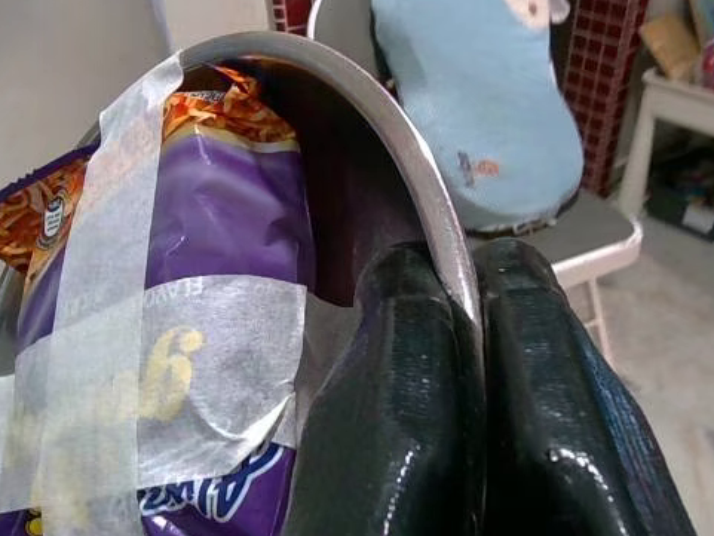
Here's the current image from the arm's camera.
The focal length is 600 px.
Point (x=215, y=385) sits 0.111 m from the camera.
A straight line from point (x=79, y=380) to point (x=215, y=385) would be 0.032 m long.
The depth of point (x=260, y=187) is 0.129 m.
